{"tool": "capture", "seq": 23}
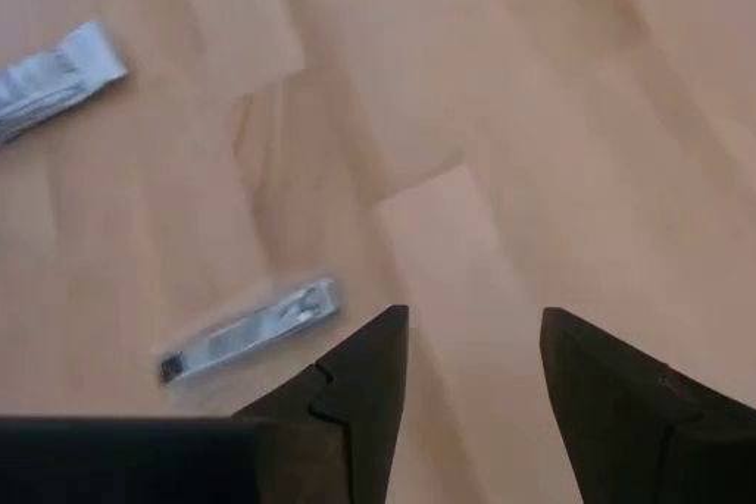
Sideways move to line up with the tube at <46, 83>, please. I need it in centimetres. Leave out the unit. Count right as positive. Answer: -20
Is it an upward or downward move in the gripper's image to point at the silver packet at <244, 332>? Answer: down
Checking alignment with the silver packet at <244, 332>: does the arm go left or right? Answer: left
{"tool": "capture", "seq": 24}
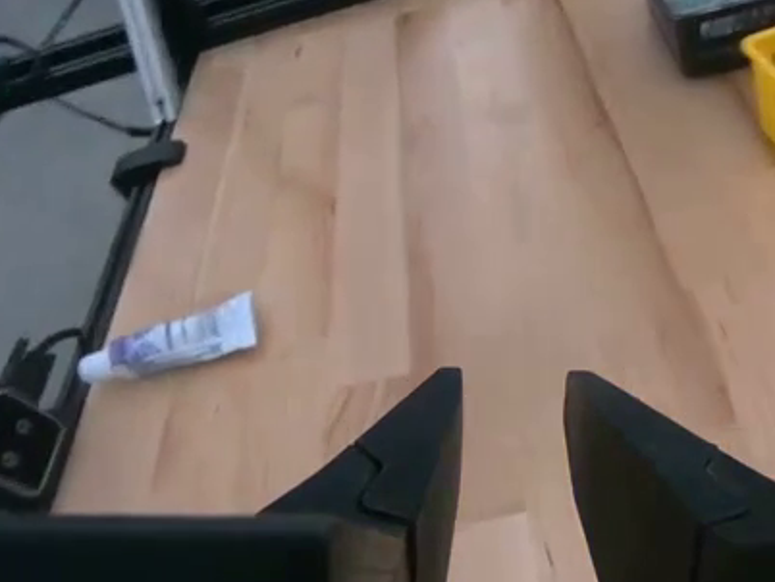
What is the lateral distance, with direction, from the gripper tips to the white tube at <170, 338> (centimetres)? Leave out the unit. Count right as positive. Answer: -17
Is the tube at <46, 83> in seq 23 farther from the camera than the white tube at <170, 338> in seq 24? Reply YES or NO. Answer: NO
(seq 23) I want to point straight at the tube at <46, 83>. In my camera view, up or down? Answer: up
